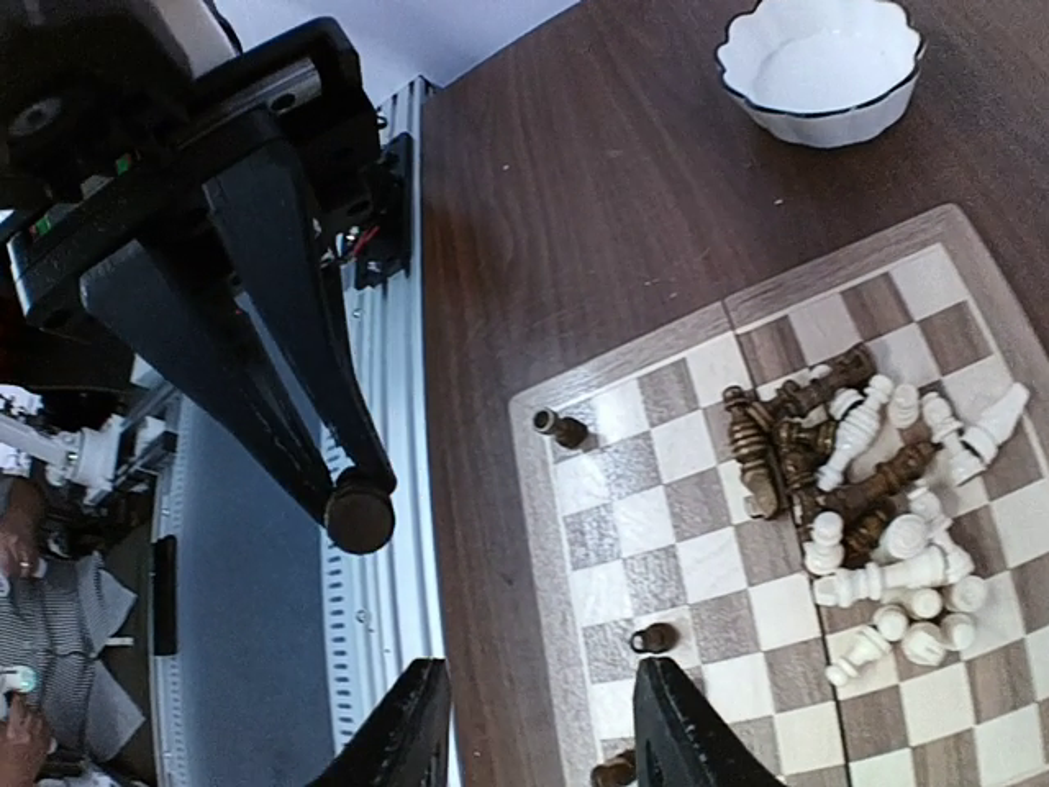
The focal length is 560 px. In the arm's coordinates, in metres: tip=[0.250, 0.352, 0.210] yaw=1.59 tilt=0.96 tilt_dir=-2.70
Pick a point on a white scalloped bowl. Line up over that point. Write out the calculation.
White scalloped bowl: pixel (821, 72)
Going straight down, the gripper lands at: (733, 639)
Gap right in the image ≈ 0.130 m
Gap up in the image ≈ 0.330 m
Image right, in the arm's axes = (cos(yaw), sin(yaw)) = (cos(1.59), sin(1.59)) = (-0.019, 1.000)
Image up, in the arm's axes = (-sin(yaw), cos(yaw)) = (-1.000, -0.019)
Move = gap right · image right + gap up · image up = 0.130 · (-0.019, 1.000) + 0.330 · (-1.000, -0.019) = (-0.332, 0.124) m
Target = tip + move = (0.250, 0.352) + (-0.332, 0.124) = (-0.082, 0.476) m
Length of the move = √((-0.332)² + 0.124²) = 0.354 m
Already lined up (within 0.02 m)? 0.354 ≥ 0.02, so no
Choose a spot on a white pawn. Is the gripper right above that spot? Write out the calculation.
White pawn: pixel (861, 425)
Going straight down, the gripper lands at: (733, 639)
Gap right in the image ≈ 0.072 m
Gap up in the image ≈ 0.083 m
Image right, in the arm's axes = (cos(yaw), sin(yaw)) = (cos(1.59), sin(1.59)) = (-0.019, 1.000)
Image up, in the arm's axes = (-sin(yaw), cos(yaw)) = (-1.000, -0.019)
Move = gap right · image right + gap up · image up = 0.072 · (-0.019, 1.000) + 0.083 · (-1.000, -0.019) = (-0.084, 0.070) m
Target = tip + move = (0.250, 0.352) + (-0.084, 0.070) = (0.166, 0.422) m
Length of the move = √((-0.084)² + 0.070²) = 0.109 m
Lined up (within 0.02 m)? 0.109 ≥ 0.02, so no
